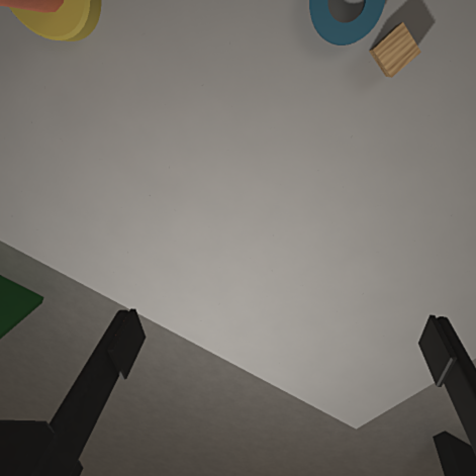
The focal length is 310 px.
The roll of tape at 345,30 is to the right of the end effector, true?
Answer: yep
you're the gripper. is the cube less than 20 cm from your fingertips?
Answer: nope
Is the gripper to the left of the spot at 179,191 in the image?
Answer: nope
Identify whether the spot at 305,272 is left or right of the gripper in the image.
Answer: right
